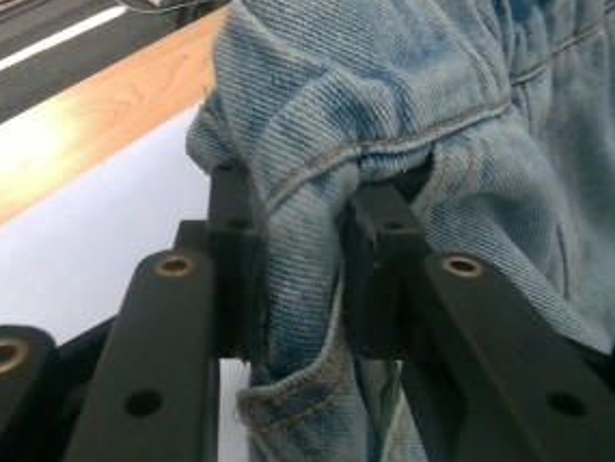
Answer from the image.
Compute the norm of the vector from the spot at pixel x=134, y=327 to the denim shorts near x=454, y=124. -> 8.4 cm.
Find the distance between the denim shorts near x=454, y=124 and the camera. -> 11.2 cm.
Which of the spot at pixel x=44, y=80 and the spot at pixel x=134, y=327 is at the greater distance from the camera? -> The spot at pixel x=44, y=80.
Which one is less deep in the scene, the spot at pixel x=22, y=234 or the spot at pixel x=236, y=160? -> The spot at pixel x=236, y=160.
Is the spot at pixel x=521, y=74 nearer than 20 cm to the camera or not? -> Yes.
Guess how far the spot at pixel x=363, y=87 is from the lens. -> 10.1 cm.
Distance between the spot at pixel x=1, y=31 and the spot at pixel x=363, y=87 please -> 168.6 cm.
What distance is the spot at pixel x=1, y=31 from the camera at? -> 136.0 cm.
